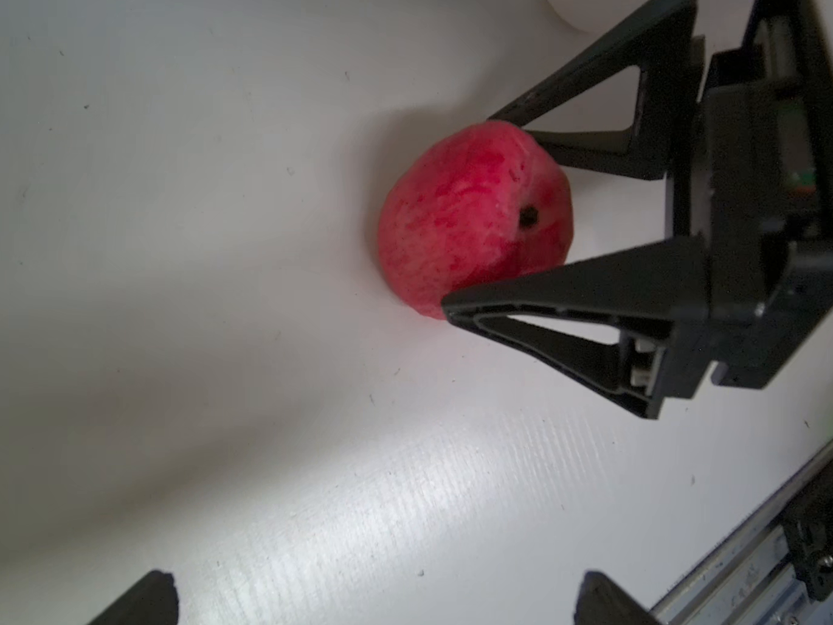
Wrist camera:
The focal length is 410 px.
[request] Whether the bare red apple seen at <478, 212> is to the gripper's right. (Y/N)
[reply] Y.
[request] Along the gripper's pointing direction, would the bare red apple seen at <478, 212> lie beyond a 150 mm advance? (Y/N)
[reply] N.
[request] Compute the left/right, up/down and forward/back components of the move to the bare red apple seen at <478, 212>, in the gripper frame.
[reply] Right by 38 mm, then up by 65 mm, then forward by 95 mm.
